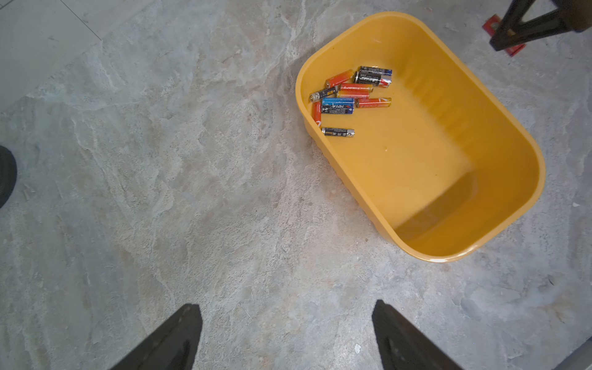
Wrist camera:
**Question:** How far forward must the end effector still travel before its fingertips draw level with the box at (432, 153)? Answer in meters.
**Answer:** 0.191 meters

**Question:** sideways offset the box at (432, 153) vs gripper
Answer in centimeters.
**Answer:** 18.1 centimeters right

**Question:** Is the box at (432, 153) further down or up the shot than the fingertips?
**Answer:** up

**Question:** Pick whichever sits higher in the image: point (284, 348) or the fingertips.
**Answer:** the fingertips

